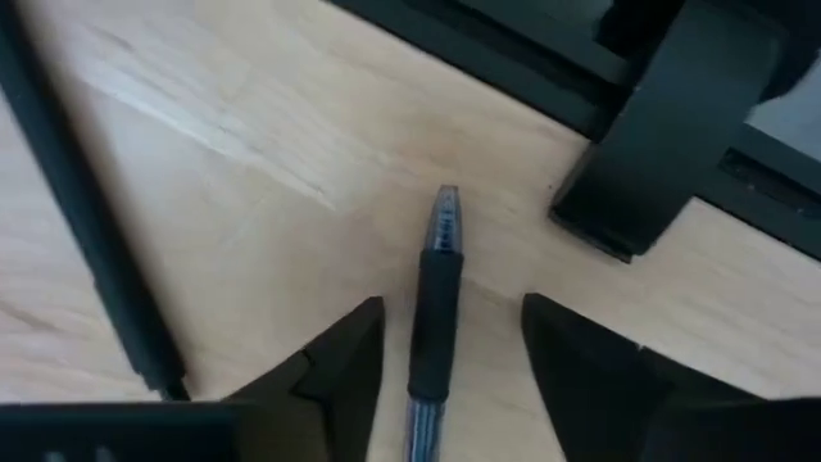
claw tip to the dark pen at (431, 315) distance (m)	0.015
